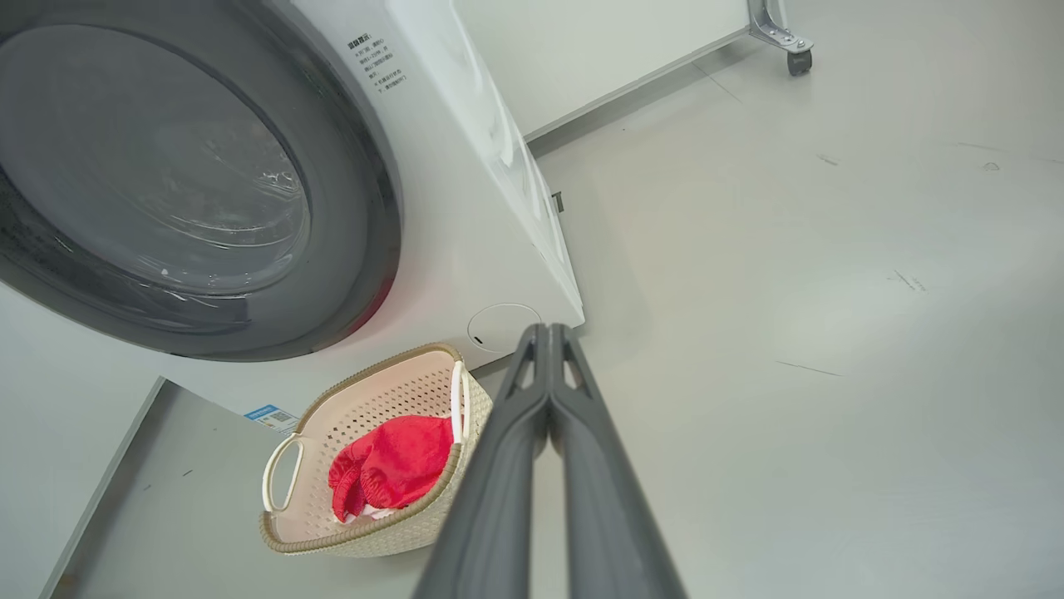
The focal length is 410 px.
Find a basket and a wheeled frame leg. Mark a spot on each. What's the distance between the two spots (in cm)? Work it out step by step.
Basket: pixel (408, 385), depth: about 58.3 cm
Wheeled frame leg: pixel (774, 34), depth: about 80.2 cm
Difference in the image plane: about 95.0 cm
Depth difference = 80.2 - 58.3 = 21.9 cm
Total distance = sqrt(difference in the image plane^2 + depth difference^2) = sqrt(95.0^2 + 21.9^2) = 97.5 cm
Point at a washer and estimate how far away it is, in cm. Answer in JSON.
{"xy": [278, 210], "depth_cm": 44.6}
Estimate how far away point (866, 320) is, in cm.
45.1
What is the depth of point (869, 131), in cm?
61.8
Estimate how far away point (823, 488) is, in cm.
37.5
